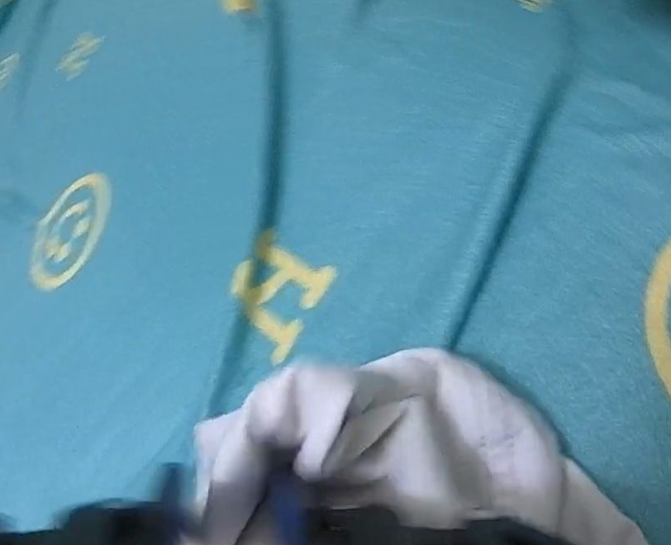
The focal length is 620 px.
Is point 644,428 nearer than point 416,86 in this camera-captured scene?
Yes

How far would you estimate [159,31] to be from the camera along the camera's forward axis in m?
0.412

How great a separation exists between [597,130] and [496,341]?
9.2 cm

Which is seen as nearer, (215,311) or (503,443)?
(503,443)

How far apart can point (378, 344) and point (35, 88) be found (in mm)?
459

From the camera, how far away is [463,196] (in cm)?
22.1

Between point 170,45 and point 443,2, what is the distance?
19.4 cm

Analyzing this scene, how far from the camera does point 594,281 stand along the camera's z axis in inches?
7.35

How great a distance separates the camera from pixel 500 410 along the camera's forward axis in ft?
0.500

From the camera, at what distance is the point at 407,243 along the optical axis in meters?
0.224

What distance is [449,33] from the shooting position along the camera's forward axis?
0.916 feet

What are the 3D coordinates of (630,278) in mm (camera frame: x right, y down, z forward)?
(95, 0, 181)

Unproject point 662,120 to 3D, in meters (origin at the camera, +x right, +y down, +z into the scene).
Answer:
(0.126, -0.059, 0.207)

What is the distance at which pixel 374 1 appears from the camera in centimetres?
31.4

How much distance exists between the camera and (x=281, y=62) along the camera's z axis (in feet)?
1.052

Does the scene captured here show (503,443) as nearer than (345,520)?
No

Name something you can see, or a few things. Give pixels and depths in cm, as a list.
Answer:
- teal bedsheet (380,150): 25.7 cm

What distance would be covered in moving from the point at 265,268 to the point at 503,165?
4.18 inches
